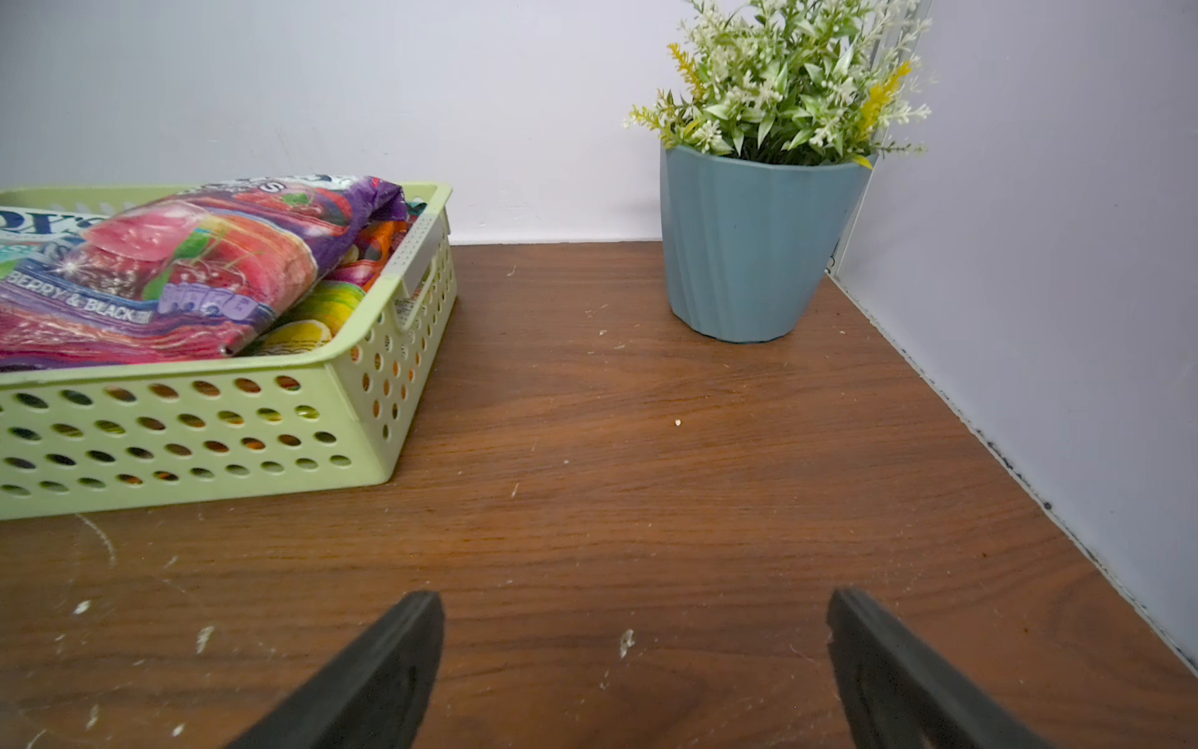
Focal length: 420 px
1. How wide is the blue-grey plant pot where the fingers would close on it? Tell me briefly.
About 0.113m, judging by the image.
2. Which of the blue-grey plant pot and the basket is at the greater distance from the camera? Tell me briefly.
Farther: the blue-grey plant pot
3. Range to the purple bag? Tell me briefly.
Around 0.178m.
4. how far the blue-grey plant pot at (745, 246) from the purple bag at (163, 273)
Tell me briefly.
approx 0.289m
